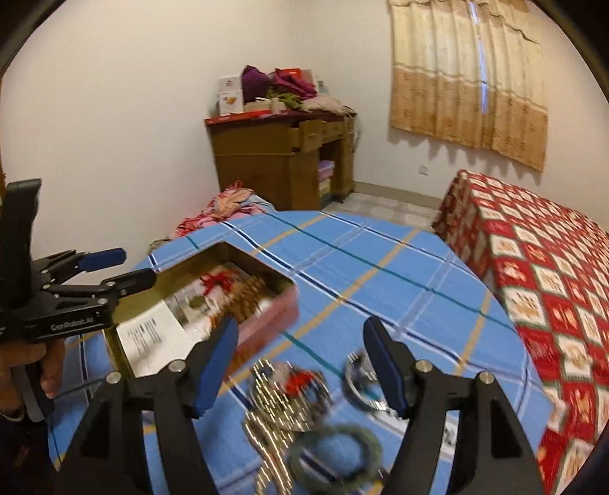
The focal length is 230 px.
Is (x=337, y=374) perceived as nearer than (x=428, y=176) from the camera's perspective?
Yes

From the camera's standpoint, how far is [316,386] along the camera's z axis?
16.9 cm

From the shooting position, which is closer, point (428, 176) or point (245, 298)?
point (245, 298)

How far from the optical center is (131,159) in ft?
2.776

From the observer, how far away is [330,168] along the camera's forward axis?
1605 mm

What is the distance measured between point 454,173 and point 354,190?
999 mm

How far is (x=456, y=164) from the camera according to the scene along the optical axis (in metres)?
1.549

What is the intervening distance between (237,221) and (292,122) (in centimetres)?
83.5

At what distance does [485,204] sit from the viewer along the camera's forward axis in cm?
53.6

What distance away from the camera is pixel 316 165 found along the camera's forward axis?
1.327 m

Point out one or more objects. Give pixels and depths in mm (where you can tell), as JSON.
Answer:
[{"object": "watch", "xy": [360, 377], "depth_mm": 168}, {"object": "gold chain", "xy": [267, 400]}, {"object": "green bangle", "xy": [335, 453]}]

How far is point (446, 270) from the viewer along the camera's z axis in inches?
10.94

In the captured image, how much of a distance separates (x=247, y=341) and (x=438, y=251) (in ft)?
0.991

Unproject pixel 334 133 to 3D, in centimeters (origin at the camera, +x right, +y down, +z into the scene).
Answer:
(27.2, -91.9, 151.4)

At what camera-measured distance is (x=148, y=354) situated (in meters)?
0.203

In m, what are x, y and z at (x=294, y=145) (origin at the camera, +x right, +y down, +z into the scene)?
(-0.016, -0.574, 1.072)

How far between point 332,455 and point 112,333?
0.266 meters

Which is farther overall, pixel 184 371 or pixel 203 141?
pixel 203 141
